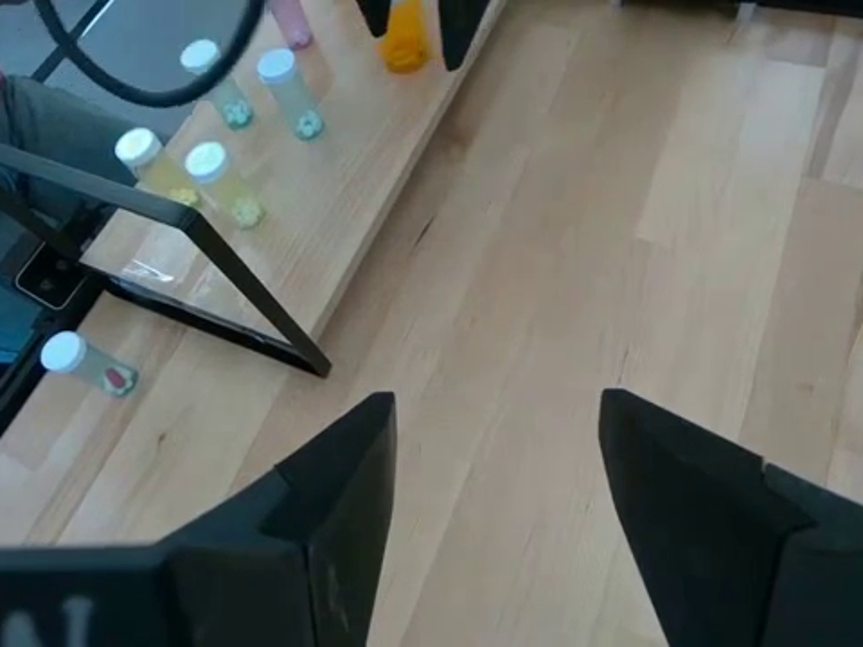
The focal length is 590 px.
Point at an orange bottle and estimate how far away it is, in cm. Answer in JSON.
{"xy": [405, 47], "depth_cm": 43.4}
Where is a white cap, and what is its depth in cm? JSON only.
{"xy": [65, 349], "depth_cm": 36.8}
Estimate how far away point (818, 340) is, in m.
0.35
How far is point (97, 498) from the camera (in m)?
0.39
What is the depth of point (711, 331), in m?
0.37
